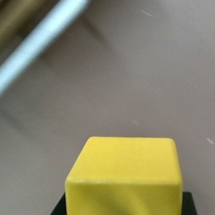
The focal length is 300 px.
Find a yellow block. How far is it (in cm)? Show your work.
Pixel: (124, 202)
Endpoints: (66, 206), (182, 206)
Size in pixels = 182 - 66 = 116 px
True size ≈ 5.2 cm
Depth = focal length · true size / size in pixels = 300 · 5.2 / 116 = 13.4 cm
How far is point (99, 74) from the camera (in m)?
0.397
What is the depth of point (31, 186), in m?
0.426
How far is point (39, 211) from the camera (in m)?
0.432
